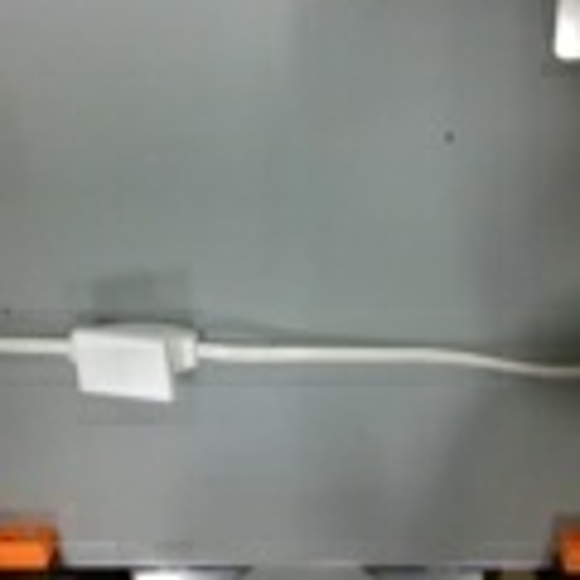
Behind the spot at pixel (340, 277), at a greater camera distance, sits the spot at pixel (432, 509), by 0.050 metres.
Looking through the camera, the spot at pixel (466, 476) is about 0.374 metres away.
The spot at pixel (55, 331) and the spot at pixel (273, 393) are 0.106 metres apart.
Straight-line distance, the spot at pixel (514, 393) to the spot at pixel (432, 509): 0.077 metres.
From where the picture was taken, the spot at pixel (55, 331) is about 0.341 metres away.
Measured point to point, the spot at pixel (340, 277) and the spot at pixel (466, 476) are 0.126 metres apart.
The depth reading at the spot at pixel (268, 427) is 0.364 metres.
